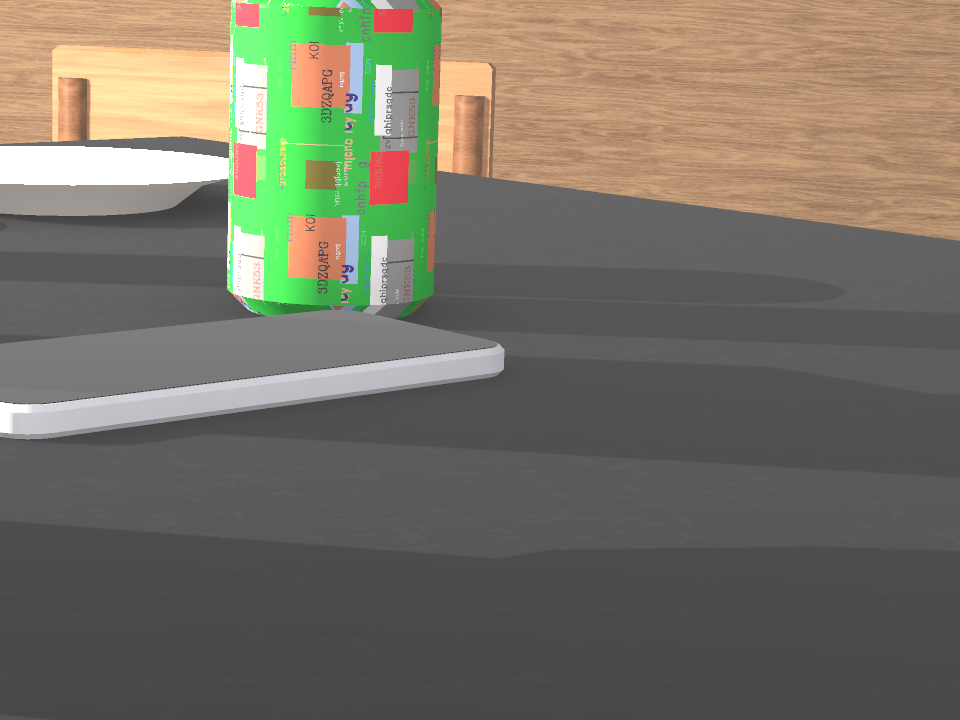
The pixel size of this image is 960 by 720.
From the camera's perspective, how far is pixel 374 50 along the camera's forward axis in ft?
2.20

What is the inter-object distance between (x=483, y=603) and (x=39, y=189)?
542 mm

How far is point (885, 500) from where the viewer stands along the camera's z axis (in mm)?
486

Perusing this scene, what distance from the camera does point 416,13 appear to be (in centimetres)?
67.9

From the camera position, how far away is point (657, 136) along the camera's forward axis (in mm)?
2976

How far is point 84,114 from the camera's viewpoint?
212.6cm

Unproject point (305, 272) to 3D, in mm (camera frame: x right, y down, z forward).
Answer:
(-53, -26, 681)

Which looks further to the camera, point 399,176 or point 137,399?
point 399,176

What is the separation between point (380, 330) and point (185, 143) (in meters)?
0.67

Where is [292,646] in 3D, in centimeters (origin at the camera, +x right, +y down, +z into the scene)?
(-3.1, 4.7, 37.1)

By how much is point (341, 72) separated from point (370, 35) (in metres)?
0.01

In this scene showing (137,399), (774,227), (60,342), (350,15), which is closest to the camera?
(137,399)

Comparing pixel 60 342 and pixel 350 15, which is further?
pixel 350 15

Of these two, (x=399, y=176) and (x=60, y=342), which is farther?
(x=399, y=176)

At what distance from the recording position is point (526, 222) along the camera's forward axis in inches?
37.73

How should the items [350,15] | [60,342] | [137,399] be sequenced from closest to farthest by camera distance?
[137,399]
[60,342]
[350,15]

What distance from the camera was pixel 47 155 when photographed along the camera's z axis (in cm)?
104.0

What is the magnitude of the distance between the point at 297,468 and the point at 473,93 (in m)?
1.59

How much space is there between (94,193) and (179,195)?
0.162 feet

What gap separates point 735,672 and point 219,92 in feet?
5.87

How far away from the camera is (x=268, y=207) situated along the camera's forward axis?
2.238ft

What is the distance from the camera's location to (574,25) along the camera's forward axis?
9.738 feet

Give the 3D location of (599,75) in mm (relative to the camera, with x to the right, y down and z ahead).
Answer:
(158, -376, 2974)
